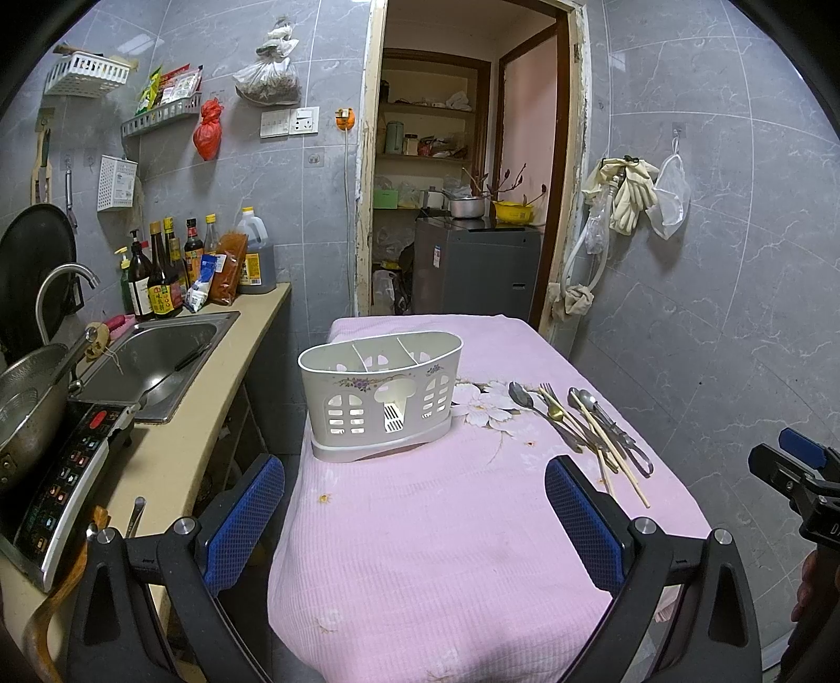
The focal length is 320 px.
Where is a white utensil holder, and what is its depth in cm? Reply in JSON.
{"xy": [377, 394], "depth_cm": 33.5}
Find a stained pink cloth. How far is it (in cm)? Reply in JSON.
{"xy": [433, 560], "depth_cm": 26.5}
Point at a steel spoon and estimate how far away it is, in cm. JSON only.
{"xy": [517, 392], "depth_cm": 49.7}
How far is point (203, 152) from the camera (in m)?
0.607
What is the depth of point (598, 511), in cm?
7.3
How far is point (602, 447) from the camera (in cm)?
38.6
